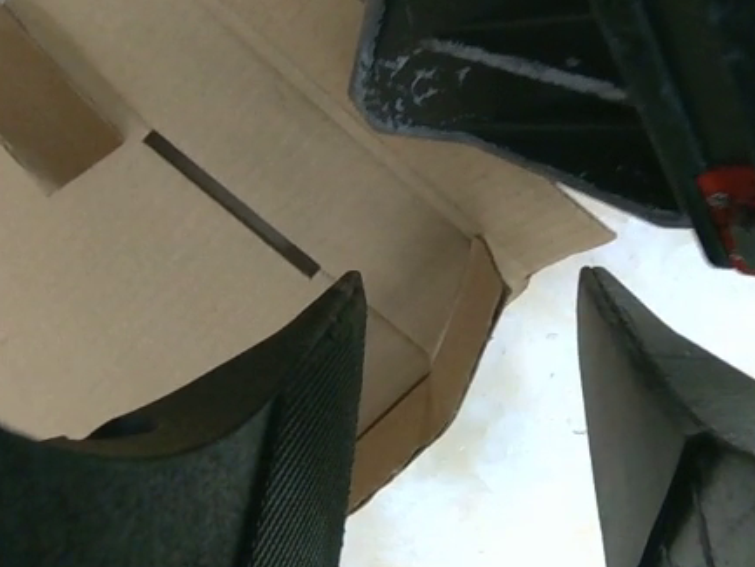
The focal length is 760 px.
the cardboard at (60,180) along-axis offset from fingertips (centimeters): 1.7
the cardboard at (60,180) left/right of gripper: left
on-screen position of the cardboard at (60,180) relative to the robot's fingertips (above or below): above
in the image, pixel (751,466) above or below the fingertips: below
